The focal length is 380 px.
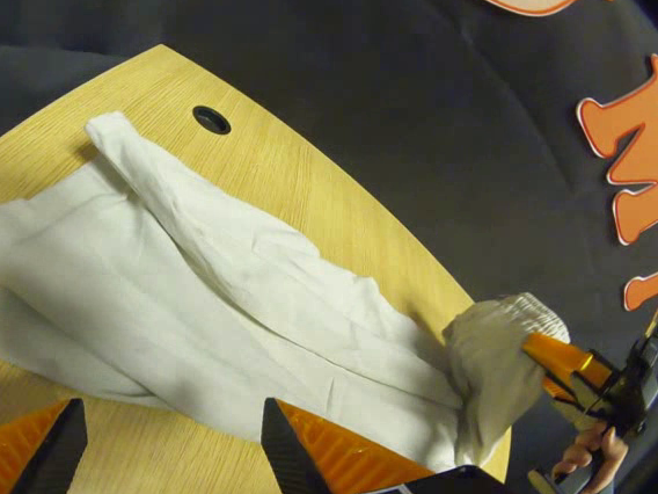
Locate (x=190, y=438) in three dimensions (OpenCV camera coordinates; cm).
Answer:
(-6.7, 12.4, 17.3)

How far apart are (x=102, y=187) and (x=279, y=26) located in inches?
14.67

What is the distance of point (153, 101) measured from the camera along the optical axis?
1.074 feet

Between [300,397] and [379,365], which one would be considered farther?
[379,365]

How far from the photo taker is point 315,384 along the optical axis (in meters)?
0.27

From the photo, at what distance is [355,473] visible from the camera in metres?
0.09

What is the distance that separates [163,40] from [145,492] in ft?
1.92

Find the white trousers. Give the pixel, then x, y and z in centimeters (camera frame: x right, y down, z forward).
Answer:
(199, 305), at (-8.0, 4.2, 21.9)

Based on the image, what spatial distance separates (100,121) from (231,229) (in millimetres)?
135

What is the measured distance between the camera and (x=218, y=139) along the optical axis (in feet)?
1.21

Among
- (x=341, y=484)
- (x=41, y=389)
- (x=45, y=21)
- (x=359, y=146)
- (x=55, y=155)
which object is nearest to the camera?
(x=341, y=484)

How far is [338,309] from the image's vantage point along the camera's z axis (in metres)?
0.34

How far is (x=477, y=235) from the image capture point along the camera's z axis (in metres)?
0.69

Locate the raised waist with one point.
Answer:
[496, 351]

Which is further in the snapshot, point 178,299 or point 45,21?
point 45,21

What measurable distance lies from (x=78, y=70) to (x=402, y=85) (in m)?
0.48

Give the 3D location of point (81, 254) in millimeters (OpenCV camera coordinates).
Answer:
(-137, 5, 173)

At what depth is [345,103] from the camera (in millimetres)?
515

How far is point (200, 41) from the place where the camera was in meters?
0.43
